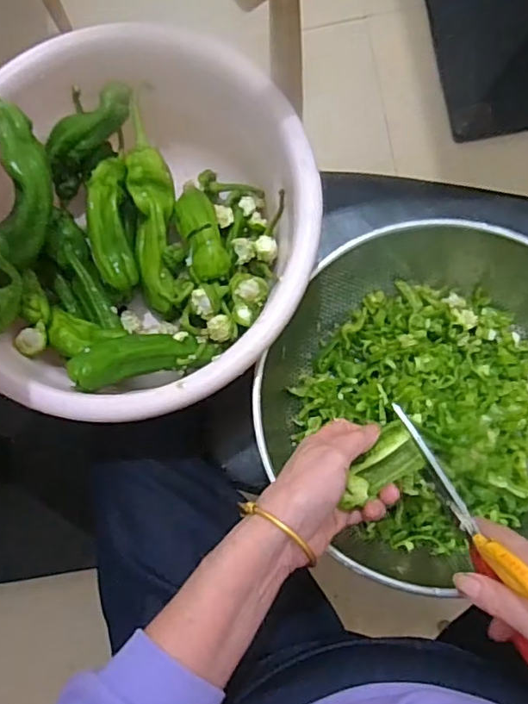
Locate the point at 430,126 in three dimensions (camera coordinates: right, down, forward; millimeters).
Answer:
(296, -397, 1094)

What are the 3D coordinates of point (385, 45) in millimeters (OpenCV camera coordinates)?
(213, -537, 1098)

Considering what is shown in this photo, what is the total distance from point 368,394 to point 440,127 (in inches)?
29.98

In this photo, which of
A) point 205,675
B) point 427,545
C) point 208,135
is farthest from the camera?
point 208,135

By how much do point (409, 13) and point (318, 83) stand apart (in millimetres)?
211

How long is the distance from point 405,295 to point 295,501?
287mm

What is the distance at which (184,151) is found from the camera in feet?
1.996

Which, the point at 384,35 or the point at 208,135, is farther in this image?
the point at 384,35

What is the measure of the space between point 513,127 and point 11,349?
961 millimetres

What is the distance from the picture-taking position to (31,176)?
1.621 feet

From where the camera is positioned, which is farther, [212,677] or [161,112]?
[161,112]

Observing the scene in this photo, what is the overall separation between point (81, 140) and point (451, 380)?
1.323ft

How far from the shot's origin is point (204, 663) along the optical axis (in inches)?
12.37

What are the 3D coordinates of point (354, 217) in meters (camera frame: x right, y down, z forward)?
(0.094, -0.137, 0.628)

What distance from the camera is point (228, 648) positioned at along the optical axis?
1.085ft

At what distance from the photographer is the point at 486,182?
107.2 centimetres

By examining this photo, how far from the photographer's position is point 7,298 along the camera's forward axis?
0.487 m

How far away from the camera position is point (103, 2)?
1.279m

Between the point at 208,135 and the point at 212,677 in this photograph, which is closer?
the point at 212,677

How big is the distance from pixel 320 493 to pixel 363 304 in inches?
10.57

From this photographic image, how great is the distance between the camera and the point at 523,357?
55.1cm

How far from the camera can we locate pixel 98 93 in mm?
546

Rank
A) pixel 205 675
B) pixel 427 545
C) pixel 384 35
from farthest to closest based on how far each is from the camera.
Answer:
pixel 384 35 > pixel 427 545 > pixel 205 675
